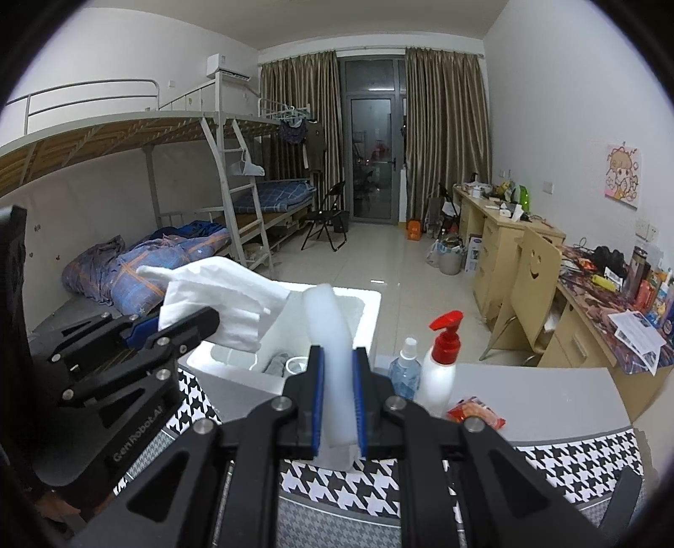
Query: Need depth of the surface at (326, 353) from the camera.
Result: About 0.4 feet.
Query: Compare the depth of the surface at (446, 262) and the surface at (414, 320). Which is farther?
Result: That would be the surface at (446, 262).
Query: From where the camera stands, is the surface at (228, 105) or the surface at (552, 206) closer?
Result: The surface at (552, 206) is nearer the lens.
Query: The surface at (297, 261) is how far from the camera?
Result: The camera is 8.7 feet from the surface at (297, 261).
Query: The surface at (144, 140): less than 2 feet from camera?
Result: no
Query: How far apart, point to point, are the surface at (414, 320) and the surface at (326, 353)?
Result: approx 5.6 feet
